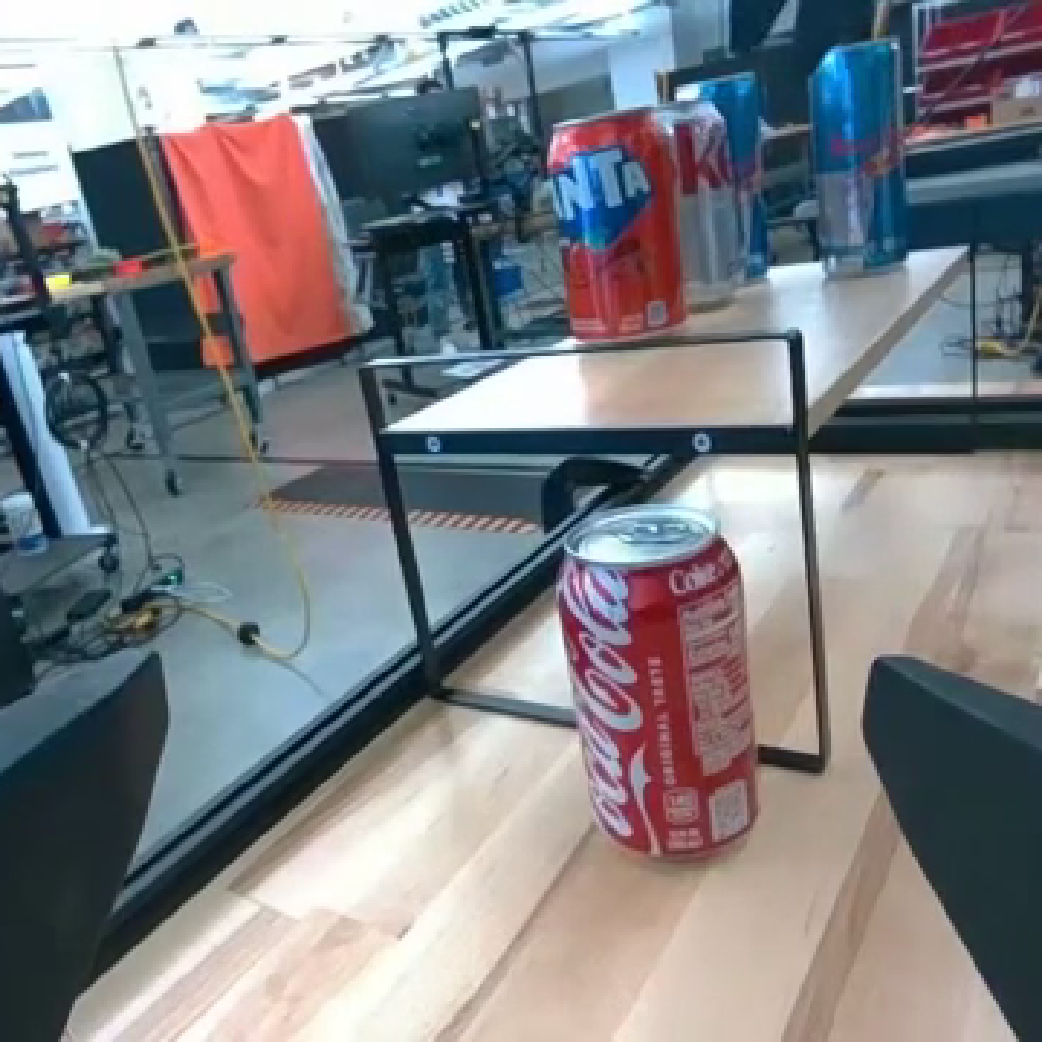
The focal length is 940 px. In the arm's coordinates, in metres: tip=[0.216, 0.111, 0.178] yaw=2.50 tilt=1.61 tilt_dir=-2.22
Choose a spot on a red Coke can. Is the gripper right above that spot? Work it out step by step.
Red Coke can: at (664, 678)
Where the gripper would land: below the image
Error right in the image ≈ 0.048 m
Error up in the image ≈ 0.187 m
Image right, in the arm's axes = (cos(yaw), sin(yaw)) = (cos(2.50), sin(2.50)) = (-0.801, 0.598)
Image up, in the arm's axes = (-sin(yaw), cos(yaw)) = (-0.598, -0.801)
Move = error right · image right + error up · image up = 0.048 · (-0.801, 0.598) + 0.187 · (-0.598, -0.801) = (-0.150, -0.121) m
Goal = tip + move = (0.216, 0.111) + (-0.150, -0.121) = (0.066, -0.010) m
Length of the move = √((-0.150)² + (-0.121)²) = 0.193 m
Lined up (within 0.02 m)? 0.193 ≥ 0.02, so no
